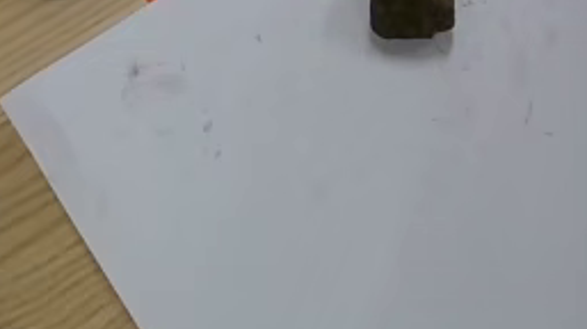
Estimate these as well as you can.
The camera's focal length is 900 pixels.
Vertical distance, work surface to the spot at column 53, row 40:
0 millimeters
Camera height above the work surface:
272 millimeters
